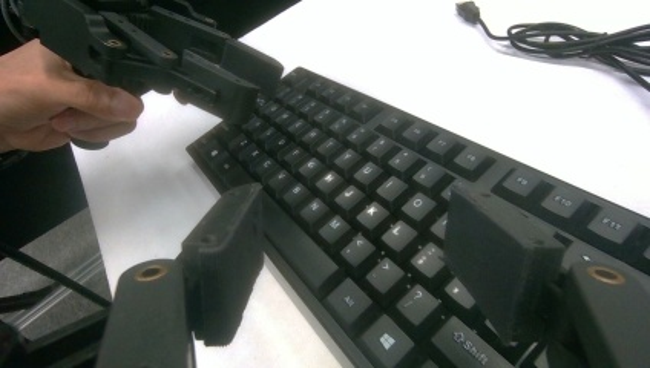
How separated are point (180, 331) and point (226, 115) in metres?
0.146

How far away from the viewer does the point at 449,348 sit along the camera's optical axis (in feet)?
0.412

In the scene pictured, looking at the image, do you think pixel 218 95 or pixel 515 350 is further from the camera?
pixel 218 95

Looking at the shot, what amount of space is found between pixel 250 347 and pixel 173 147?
0.699 feet

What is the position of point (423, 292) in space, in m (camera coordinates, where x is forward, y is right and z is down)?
(0.141, 0.042, 0.046)

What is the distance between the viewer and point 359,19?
386mm

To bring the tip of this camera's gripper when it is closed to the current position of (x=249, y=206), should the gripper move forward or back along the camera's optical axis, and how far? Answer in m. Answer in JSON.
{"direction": "back", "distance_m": 0.029}

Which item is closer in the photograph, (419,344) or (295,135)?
(419,344)

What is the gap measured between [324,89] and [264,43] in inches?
7.61

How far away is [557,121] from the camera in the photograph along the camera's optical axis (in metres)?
0.207

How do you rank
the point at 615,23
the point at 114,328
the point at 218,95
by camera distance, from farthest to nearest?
1. the point at 615,23
2. the point at 218,95
3. the point at 114,328

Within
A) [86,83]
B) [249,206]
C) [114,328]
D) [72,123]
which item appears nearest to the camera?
[114,328]

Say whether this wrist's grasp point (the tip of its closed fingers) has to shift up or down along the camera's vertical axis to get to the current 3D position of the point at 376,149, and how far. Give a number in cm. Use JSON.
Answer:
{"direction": "up", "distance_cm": 2.8}

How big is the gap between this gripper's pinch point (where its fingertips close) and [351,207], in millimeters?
70

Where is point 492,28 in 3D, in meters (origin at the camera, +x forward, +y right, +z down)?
(0.297, 0.151, -0.139)

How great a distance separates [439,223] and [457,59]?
0.601 ft

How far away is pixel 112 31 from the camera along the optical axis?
167 mm

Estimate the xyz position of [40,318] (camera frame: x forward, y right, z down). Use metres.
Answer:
(1.083, -0.929, 0.440)

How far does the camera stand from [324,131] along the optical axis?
23.7cm

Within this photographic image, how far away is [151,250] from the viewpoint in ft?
0.769

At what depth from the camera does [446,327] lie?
0.130m

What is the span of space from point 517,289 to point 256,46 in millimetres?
419

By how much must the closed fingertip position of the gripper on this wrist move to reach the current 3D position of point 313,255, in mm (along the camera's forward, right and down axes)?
(59, -14, 30)

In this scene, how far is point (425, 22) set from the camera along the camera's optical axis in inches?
13.31

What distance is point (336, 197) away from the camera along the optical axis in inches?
7.65

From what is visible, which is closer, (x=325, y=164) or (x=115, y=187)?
(x=325, y=164)

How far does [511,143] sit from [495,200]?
14.3cm
